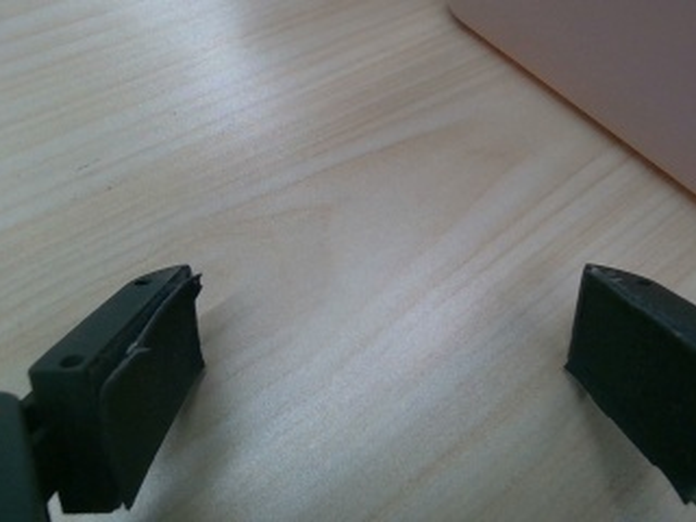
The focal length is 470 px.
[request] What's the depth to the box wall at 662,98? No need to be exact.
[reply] The box wall at 662,98 sits about 12 centimetres away.
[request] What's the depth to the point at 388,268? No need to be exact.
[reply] The point at 388,268 sits about 11 centimetres away.
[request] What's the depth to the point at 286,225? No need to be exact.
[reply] The point at 286,225 sits about 12 centimetres away.
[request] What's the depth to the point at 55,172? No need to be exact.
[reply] The point at 55,172 sits about 13 centimetres away.
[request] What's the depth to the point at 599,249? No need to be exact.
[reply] The point at 599,249 sits about 12 centimetres away.
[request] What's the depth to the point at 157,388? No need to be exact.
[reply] The point at 157,388 sits about 7 centimetres away.
